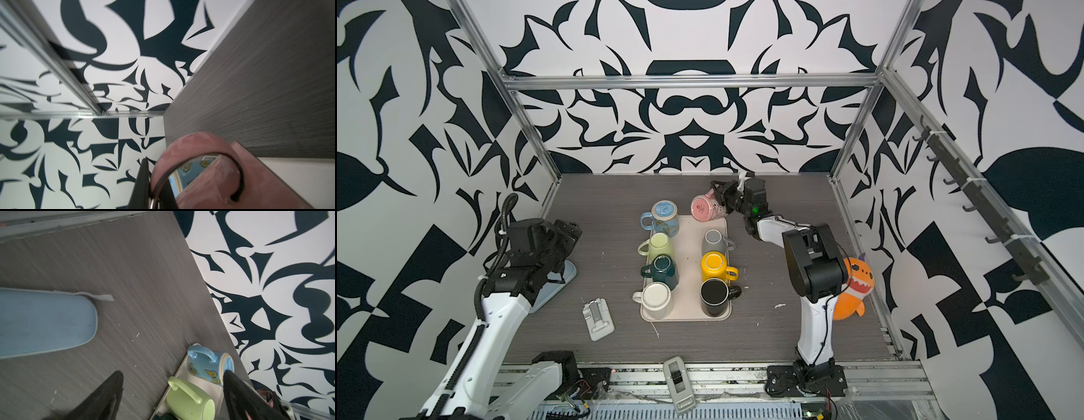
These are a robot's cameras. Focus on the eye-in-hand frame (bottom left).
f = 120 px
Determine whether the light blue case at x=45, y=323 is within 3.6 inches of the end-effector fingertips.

no

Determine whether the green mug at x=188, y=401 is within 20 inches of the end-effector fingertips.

yes

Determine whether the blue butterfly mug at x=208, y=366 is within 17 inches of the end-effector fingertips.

yes

